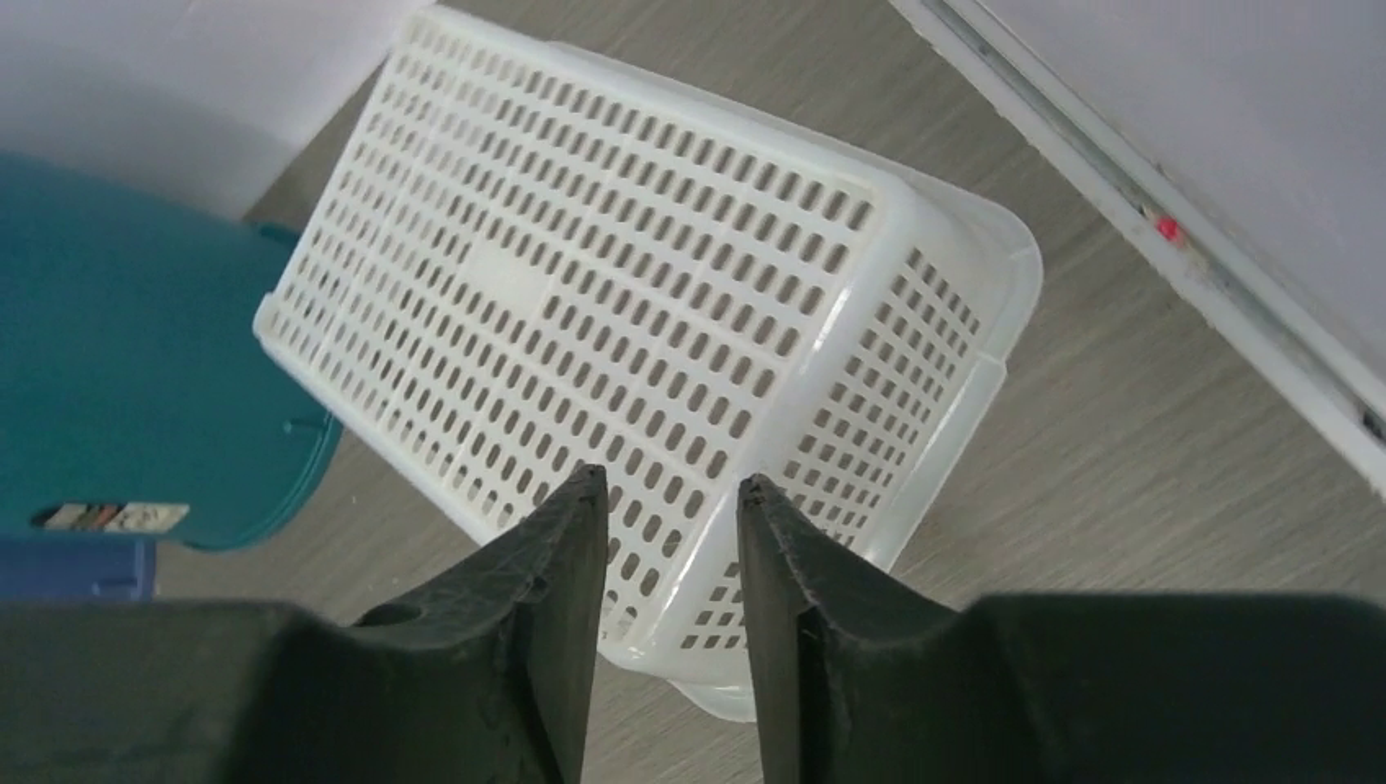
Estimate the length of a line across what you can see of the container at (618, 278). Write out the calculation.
Actual span ≈ 32.2 cm
Edge pixels: (327, 189), (932, 499)
Span in pixels = √((932 - 327)² + (499 - 189)²) = 680 px
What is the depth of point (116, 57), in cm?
44.8
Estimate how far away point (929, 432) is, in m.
0.303
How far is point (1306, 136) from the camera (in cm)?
26.8
